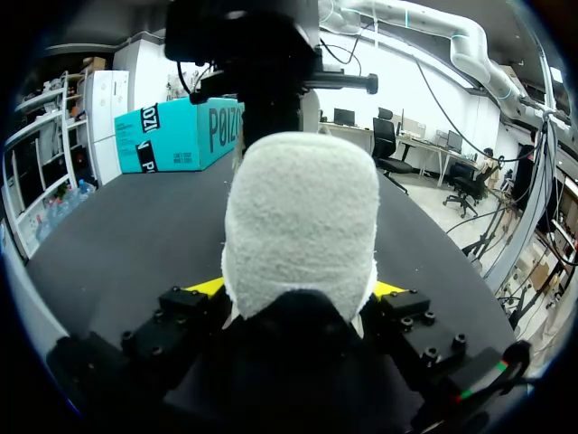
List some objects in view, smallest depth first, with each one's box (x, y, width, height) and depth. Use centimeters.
1. turquoise cardboard box: [115, 98, 129, 75]; 31.5 cm
2. black office chair: [372, 109, 41, 85]; 209.2 cm
3. computer monitor: [333, 108, 22, 18]; 265.9 cm
4. white desk: [398, 137, 78, 50]; 282.3 cm
5. white desk: [320, 122, 54, 33]; 294.8 cm

